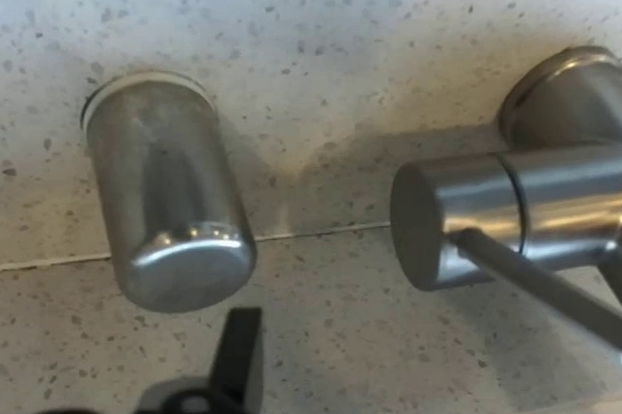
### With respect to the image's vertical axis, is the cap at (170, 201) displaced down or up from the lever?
Up

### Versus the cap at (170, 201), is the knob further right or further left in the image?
Right

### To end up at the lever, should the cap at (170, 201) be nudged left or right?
Right

